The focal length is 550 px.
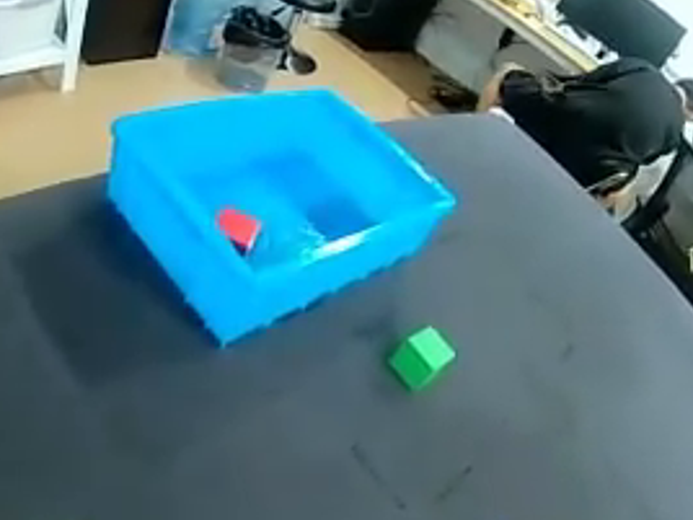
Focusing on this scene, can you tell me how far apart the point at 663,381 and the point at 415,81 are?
2.567 meters

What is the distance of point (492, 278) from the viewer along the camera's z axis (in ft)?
1.720

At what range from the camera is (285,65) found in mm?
2340

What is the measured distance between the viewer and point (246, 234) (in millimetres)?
367

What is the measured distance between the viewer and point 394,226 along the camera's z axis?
0.384 meters

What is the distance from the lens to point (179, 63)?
2049mm

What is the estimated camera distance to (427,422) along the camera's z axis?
363 millimetres

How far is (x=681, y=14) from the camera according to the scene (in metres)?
2.497

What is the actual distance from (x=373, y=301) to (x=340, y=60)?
2469 mm

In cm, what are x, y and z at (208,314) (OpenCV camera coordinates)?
(-8.7, 3.4, 33.6)

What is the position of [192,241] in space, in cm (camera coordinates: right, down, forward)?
(-9.3, -1.2, 32.2)

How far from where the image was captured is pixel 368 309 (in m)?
0.417

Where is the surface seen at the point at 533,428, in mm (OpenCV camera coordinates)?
(153, 130, 405)

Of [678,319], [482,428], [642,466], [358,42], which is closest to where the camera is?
[482,428]

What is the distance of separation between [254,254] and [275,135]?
0.134 meters

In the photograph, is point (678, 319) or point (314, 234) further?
point (678, 319)

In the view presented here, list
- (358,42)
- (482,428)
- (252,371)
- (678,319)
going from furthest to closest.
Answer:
(358,42), (678,319), (482,428), (252,371)

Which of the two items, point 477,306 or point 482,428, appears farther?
point 477,306

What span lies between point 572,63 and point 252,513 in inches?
89.68

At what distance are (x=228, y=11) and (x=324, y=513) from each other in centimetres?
215.0

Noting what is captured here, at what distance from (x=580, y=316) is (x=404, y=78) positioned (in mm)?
2502

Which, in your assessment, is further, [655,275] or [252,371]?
[655,275]

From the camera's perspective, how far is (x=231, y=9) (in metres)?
2.027
